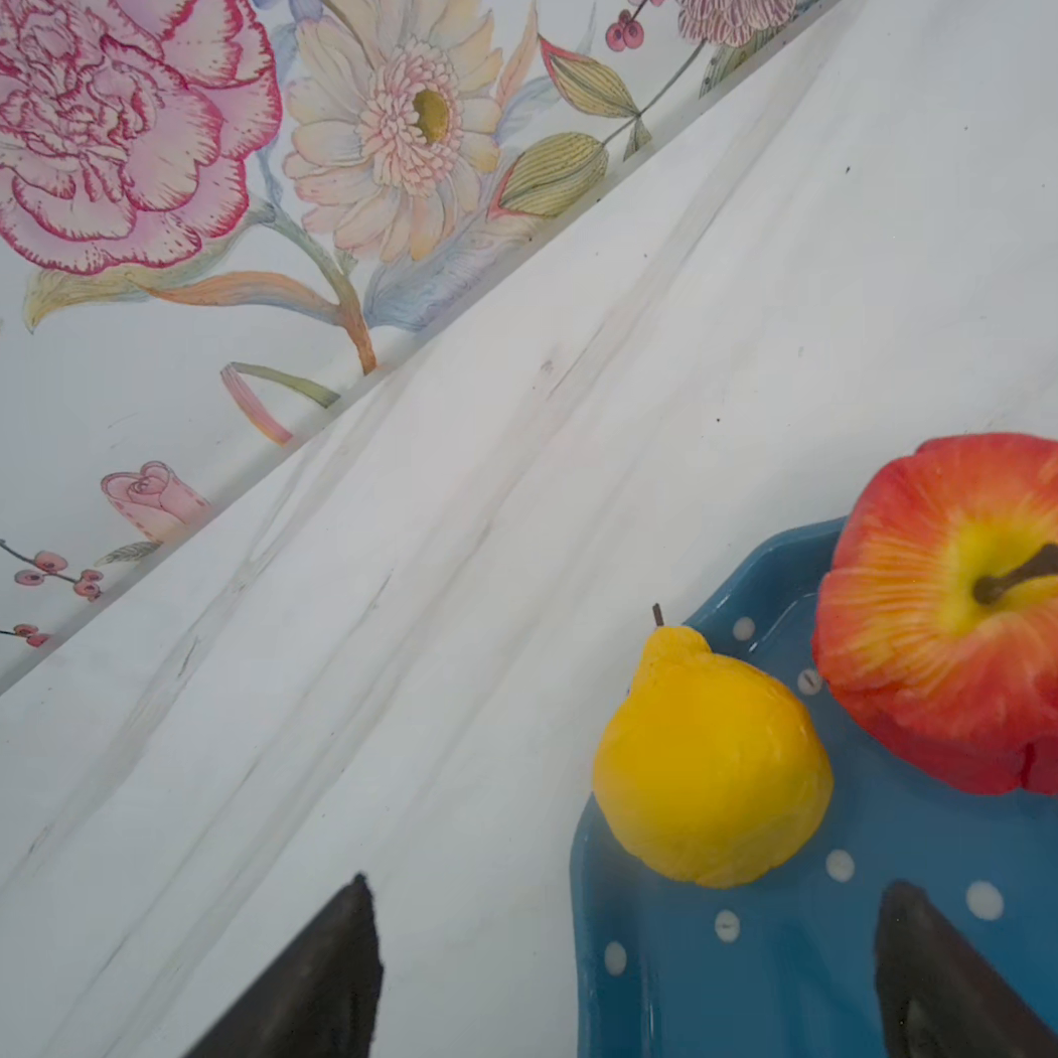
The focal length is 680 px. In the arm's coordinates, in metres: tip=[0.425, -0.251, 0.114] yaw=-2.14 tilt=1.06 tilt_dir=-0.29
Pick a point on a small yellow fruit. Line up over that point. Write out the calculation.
Small yellow fruit: at (714, 771)
Spot straight below the gripper: (791, 940)
Gap right in the picture ≈ 0.000 m
Gap up in the picture ≈ 0.028 m
Picture right, in the arm's axes = (cos(yaw), sin(yaw)) = (cos(-2.14), sin(-2.14)) = (-0.539, -0.842)
Picture up, in the arm's axes = (-sin(yaw), cos(yaw)) = (0.842, -0.539)
Move = gap right * picture right + gap up * picture up = 0.000 * (-0.539, -0.842) + 0.028 * (0.842, -0.539) = (0.024, -0.015) m
New position = tip + move = (0.425, -0.251) + (0.024, -0.015) = (0.449, -0.266) m
Length of the move = sqrt(0.024^2 + (-0.015)^2) = 0.028 m
Lined up before the move (within 0.02 m)? 0.028 >= 0.02, so no
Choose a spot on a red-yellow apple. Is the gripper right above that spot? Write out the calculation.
Red-yellow apple: at (1016, 574)
Spot straight below the gripper: (791, 940)
Gap right in the picture ≈ 0.062 m
Gap up in the picture ≈ 0.049 m
Picture right, in the arm's axes = (cos(yaw), sin(yaw)) = (cos(-2.14), sin(-2.14)) = (-0.539, -0.842)
Picture up, in the arm's axes = (-sin(yaw), cos(yaw)) = (0.842, -0.539)
Move = gap right * picture right + gap up * picture up = 0.062 * (-0.539, -0.842) + 0.049 * (0.842, -0.539) = (0.008, -0.079) m
New position = tip + move = (0.425, -0.251) + (0.008, -0.079) = (0.433, -0.330) m
Length of the move = sqrt(0.008^2 + (-0.079)^2) = 0.079 m
Lined up (within 0.02 m)? 0.079 >= 0.02, so no
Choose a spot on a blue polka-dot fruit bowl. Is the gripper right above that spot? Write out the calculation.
Blue polka-dot fruit bowl: at (728, 1006)
Spot straight below the gripper: (791, 940)
Gap right in the picture ≈ -0.017 m
Gap up in the picture ≈ -0.013 m
Picture right, in the arm's axes = (cos(yaw), sin(yaw)) = (cos(-2.14), sin(-2.14)) = (-0.539, -0.842)
Picture up, in the arm's axes = (-sin(yaw), cos(yaw)) = (0.842, -0.539)
Move = gap right * picture right + gap up * picture up = -0.017 * (-0.539, -0.842) + (-0.013) * (0.842, -0.539) = (-0.002, 0.021) m
New position = tip + move = (0.425, -0.251) + (-0.002, 0.021) = (0.423, -0.230) m
Length of the move = sqrt((-0.002)^2 + 0.021^2) = 0.021 m
Lined up (within 0.02 m)? 0.021 >= 0.02, so no
